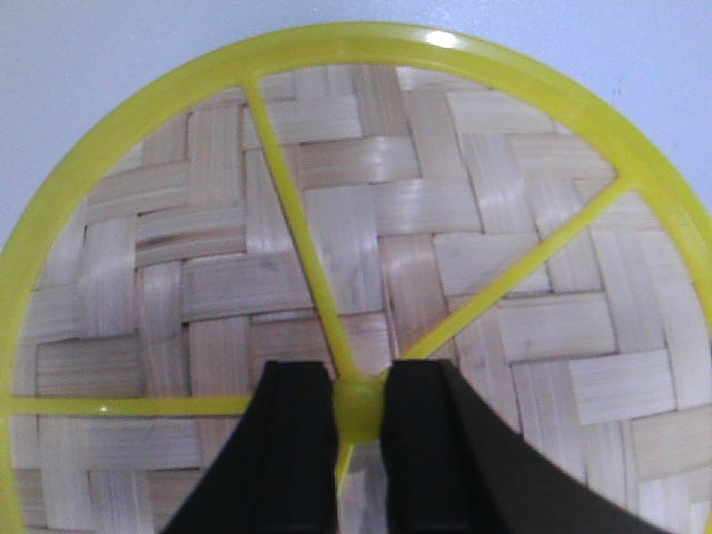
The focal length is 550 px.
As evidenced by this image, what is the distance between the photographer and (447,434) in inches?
3.56

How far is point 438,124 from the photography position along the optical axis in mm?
148

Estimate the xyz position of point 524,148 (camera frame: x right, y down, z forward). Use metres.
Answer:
(0.046, -0.028, 0.148)

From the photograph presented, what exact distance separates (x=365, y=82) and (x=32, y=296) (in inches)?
4.09

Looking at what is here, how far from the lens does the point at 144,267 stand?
0.136 m

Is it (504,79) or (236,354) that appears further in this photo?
(504,79)

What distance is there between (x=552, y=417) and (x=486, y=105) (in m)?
0.083

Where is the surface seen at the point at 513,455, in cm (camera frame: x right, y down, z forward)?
(2.3, 2.9, 7.9)

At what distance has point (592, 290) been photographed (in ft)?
0.451

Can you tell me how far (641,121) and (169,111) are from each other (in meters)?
0.243

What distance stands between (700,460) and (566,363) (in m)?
0.039

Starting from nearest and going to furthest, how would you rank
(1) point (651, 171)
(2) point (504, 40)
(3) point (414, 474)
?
(3) point (414, 474) < (1) point (651, 171) < (2) point (504, 40)

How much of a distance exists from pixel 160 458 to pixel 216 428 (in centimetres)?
1.4

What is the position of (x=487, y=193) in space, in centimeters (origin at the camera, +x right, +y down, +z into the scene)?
(3.5, -1.6, 14.2)

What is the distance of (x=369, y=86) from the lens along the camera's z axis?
15.1 centimetres

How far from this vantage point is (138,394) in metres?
0.129

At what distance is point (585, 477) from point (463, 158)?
0.269ft

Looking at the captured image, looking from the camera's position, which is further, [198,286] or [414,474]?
[198,286]

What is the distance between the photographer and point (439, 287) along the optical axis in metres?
0.134

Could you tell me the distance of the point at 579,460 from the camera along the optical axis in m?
0.126

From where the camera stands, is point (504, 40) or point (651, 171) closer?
point (651, 171)

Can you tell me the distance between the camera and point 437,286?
0.134m

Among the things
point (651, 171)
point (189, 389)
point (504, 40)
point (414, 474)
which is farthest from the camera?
point (504, 40)
